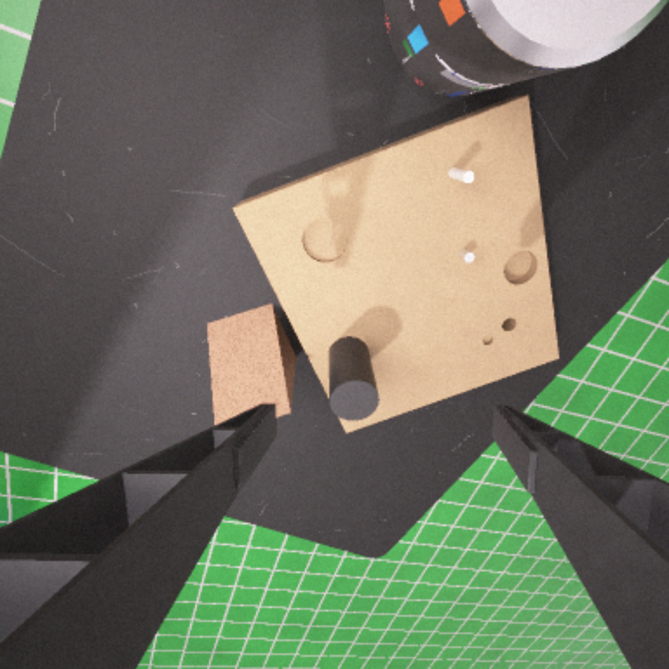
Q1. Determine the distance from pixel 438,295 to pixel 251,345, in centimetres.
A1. 11.9 cm.

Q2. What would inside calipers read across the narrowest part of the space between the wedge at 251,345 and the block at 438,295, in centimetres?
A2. 1.1 cm.

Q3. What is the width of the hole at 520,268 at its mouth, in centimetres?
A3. 2.1 cm.

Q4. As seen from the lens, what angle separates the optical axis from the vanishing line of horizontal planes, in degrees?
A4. 63 deg.

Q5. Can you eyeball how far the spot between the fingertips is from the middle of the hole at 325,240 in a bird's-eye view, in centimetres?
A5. 5.2 cm.

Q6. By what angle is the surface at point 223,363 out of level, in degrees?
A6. 55 deg.

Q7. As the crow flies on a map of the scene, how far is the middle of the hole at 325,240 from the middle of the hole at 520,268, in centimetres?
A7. 11.9 cm.

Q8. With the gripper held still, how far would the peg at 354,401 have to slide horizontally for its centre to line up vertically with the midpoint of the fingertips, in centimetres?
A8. 2.7 cm.

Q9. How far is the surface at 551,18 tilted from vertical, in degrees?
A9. 90 deg.

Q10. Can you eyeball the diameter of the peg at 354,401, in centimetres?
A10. 2.6 cm.

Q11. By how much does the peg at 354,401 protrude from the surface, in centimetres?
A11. 4.9 cm.

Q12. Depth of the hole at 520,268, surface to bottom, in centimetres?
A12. 0.8 cm.

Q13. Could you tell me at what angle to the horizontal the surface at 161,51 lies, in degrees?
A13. 0 deg.

